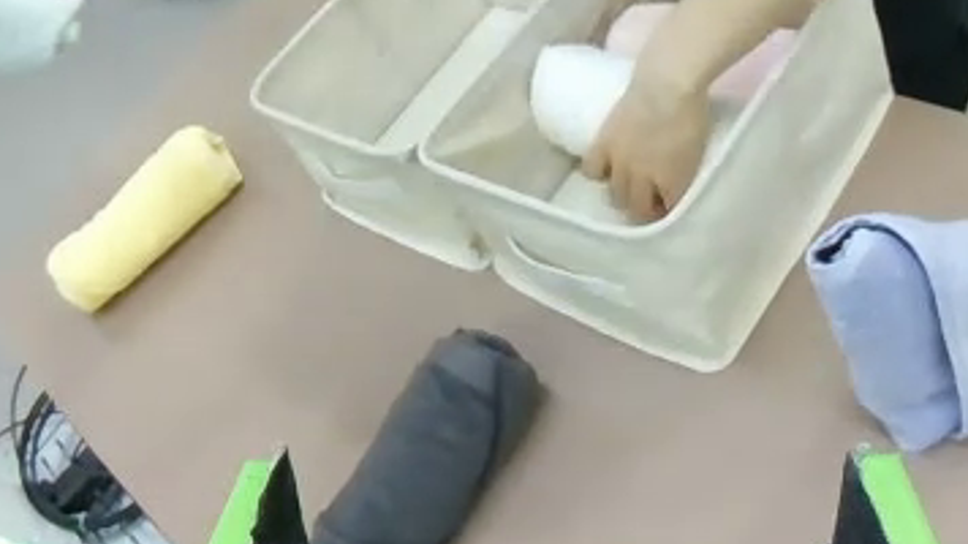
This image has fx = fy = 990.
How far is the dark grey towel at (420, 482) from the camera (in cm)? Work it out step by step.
Real size ≈ 7.5 cm
Endpoints: (370, 449), (468, 513)
Apparent size = √((468 - 370)² + (513 - 449)²) = 117 px
Depth = focal length · real size / apparent size = 990 · 7.5 / 117 = 63.5 cm
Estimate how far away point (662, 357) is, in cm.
66.4
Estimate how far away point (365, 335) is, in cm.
77.8
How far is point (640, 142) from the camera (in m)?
0.611
